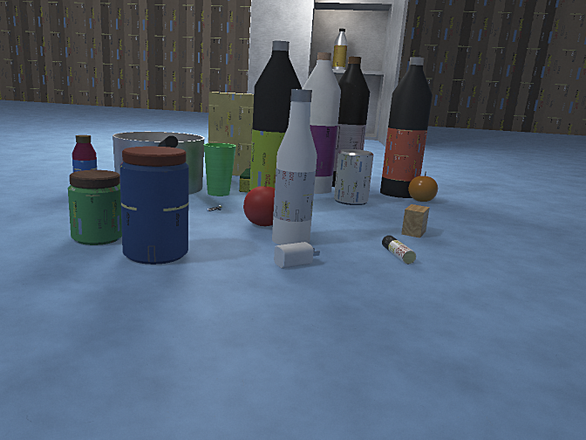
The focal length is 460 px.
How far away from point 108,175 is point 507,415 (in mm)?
560

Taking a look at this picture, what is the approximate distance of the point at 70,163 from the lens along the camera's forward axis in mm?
1252

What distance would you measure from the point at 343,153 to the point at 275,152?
0.196 metres

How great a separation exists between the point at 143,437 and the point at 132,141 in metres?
0.722

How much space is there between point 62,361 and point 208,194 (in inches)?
25.54

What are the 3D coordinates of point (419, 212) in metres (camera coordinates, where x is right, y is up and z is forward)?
(0.209, 0.012, 0.795)

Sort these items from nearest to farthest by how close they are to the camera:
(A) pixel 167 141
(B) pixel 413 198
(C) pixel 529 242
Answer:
1. (A) pixel 167 141
2. (C) pixel 529 242
3. (B) pixel 413 198

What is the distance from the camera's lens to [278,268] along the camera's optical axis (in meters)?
0.622

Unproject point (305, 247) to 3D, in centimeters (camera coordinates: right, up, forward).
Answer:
(1.7, -3.7, 63.1)

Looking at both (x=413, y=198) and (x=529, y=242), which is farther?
(x=413, y=198)

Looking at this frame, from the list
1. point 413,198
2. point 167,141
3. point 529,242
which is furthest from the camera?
point 413,198

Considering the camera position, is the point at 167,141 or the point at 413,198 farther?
the point at 413,198

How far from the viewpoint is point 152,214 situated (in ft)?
1.893

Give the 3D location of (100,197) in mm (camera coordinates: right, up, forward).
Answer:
(-269, 31, 633)

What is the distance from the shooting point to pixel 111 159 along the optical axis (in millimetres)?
1362

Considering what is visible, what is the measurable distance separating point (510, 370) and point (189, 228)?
50.8 cm

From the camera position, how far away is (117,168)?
38.13 inches

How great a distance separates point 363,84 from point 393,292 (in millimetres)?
680

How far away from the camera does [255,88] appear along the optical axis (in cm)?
83.5

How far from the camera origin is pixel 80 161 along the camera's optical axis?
0.916 meters

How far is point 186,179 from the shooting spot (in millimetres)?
601

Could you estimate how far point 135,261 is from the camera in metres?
0.601
